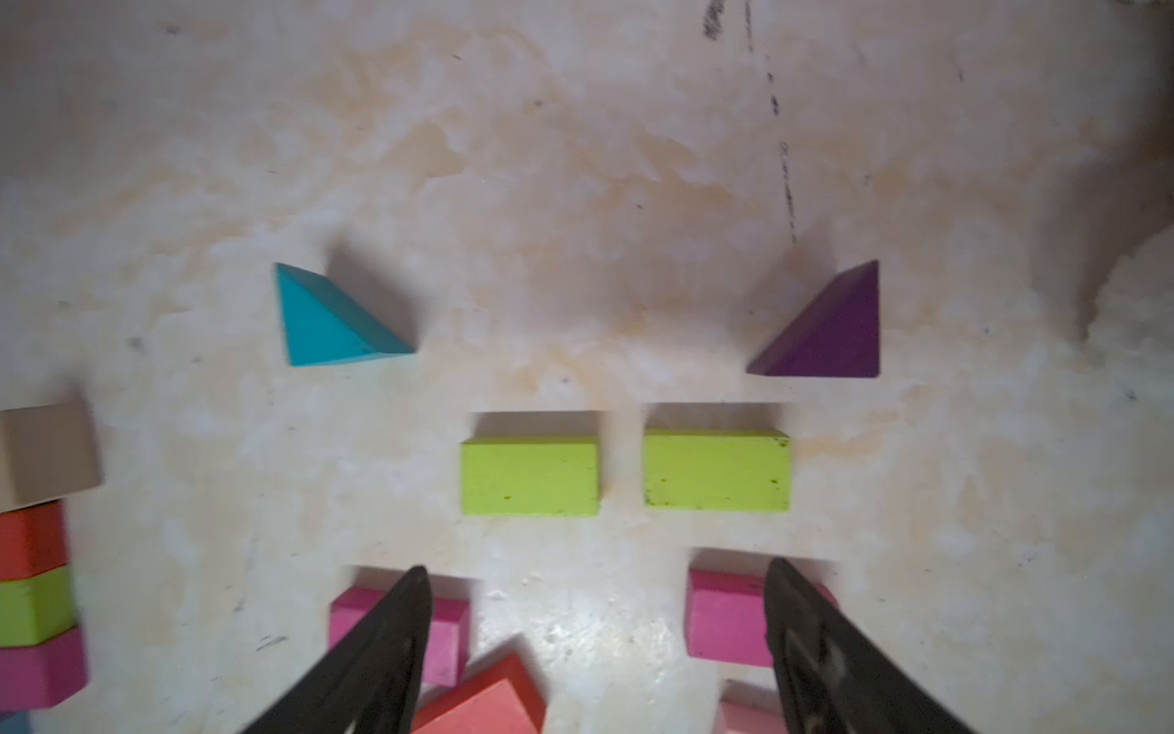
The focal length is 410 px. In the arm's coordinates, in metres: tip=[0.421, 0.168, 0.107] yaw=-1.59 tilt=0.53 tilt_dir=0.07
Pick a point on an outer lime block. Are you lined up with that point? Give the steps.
Outer lime block: at (716, 471)
Spot straight below the gripper: (601, 502)
Offset right in the image ≈ 0.047 m
Offset up in the image ≈ 0.013 m
Image right, in the arm's axes = (cos(yaw), sin(yaw)) = (cos(-1.59), sin(-1.59)) = (-0.019, -1.000)
Image up, in the arm's axes = (-sin(yaw), cos(yaw)) = (1.000, -0.019)
Move = offset right · image right + offset up · image up = 0.047 · (-0.019, -1.000) + 0.013 · (1.000, -0.019) = (0.012, -0.047) m
New position = tip + move = (0.421, 0.168) + (0.012, -0.047) = (0.433, 0.121) m
Distance to move = √(0.012² + (-0.047)²) = 0.049 m
Lined up (within 0.02 m)? 0.049 ≥ 0.02, so no
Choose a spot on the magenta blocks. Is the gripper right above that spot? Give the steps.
Magenta blocks: at (724, 613)
Spot straight below the gripper: (601, 502)
Offset right in the image ≈ 0.051 m
Offset up in the image ≈ -0.042 m
Image right, in the arm's axes = (cos(yaw), sin(yaw)) = (cos(-1.59), sin(-1.59)) = (-0.019, -1.000)
Image up, in the arm's axes = (-sin(yaw), cos(yaw)) = (1.000, -0.019)
Move = offset right · image right + offset up · image up = 0.051 · (-0.019, -1.000) + (-0.042) · (1.000, -0.019) = (-0.043, -0.050) m
New position = tip + move = (0.421, 0.168) + (-0.043, -0.050) = (0.378, 0.118) m
Distance to move = √((-0.043)² + (-0.050)²) = 0.066 m
Lined up (within 0.02 m)? 0.066 ≥ 0.02, so no
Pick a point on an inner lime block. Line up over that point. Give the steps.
Inner lime block: at (531, 476)
Spot straight below the gripper: (601, 502)
Offset right in the image ≈ -0.031 m
Offset up in the image ≈ 0.009 m
Image right, in the arm's axes = (cos(yaw), sin(yaw)) = (cos(-1.59), sin(-1.59)) = (-0.019, -1.000)
Image up, in the arm's axes = (-sin(yaw), cos(yaw)) = (1.000, -0.019)
Move = offset right · image right + offset up · image up = -0.031 · (-0.019, -1.000) + 0.009 · (1.000, -0.019) = (0.010, 0.031) m
New position = tip + move = (0.421, 0.168) + (0.010, 0.031) = (0.431, 0.199) m
Distance to move = √(0.010² + 0.031²) = 0.033 m
Lined up before moving (within 0.02 m)? 0.033 ≥ 0.02, so no
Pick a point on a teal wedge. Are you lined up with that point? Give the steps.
Teal wedge: at (331, 320)
Spot straight below the gripper: (601, 502)
Offset right in the image ≈ -0.111 m
Offset up in the image ≈ 0.069 m
Image right, in the arm's axes = (cos(yaw), sin(yaw)) = (cos(-1.59), sin(-1.59)) = (-0.019, -1.000)
Image up, in the arm's axes = (-sin(yaw), cos(yaw)) = (1.000, -0.019)
Move = offset right · image right + offset up · image up = -0.111 · (-0.019, -1.000) + 0.069 · (1.000, -0.019) = (0.071, 0.110) m
New position = tip + move = (0.421, 0.168) + (0.071, 0.110) = (0.492, 0.278) m
Distance to move = √(0.071² + 0.110²) = 0.131 m
Lined up (within 0.02 m)? 0.131 ≥ 0.02, so no
